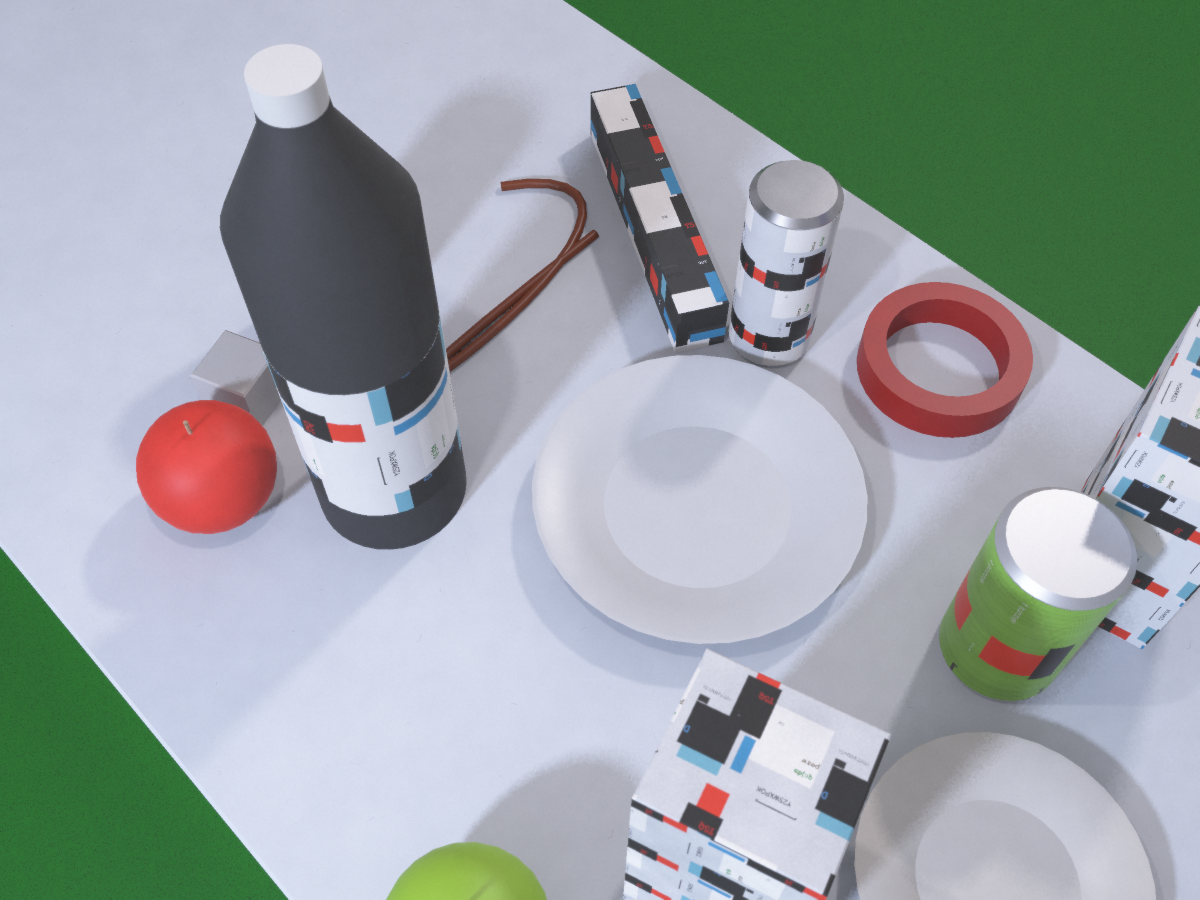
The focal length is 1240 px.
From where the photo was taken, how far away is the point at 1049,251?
2.004 meters

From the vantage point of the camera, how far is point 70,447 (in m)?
0.754

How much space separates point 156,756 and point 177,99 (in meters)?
0.929

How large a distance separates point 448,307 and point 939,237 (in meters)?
1.395

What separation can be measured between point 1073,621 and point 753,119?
5.647ft

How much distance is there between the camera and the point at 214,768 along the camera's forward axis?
2.121ft

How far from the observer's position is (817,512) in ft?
2.360

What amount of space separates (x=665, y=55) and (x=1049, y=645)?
1.848m

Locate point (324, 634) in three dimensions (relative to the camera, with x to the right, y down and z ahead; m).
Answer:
(-0.153, 0.103, 0.688)

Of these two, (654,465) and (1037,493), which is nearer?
(1037,493)

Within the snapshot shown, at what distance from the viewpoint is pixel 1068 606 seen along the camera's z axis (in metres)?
0.568

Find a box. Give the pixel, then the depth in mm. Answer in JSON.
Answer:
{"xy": [658, 220], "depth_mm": 801}

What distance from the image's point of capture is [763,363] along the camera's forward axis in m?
0.782

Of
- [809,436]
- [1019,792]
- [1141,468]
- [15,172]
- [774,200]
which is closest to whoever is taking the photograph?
[1141,468]

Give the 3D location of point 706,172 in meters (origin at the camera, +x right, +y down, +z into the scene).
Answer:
(0.076, -0.198, 0.882)

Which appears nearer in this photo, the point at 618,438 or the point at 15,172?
the point at 618,438

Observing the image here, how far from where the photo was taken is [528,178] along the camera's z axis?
2.852 feet

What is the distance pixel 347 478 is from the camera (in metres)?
0.652
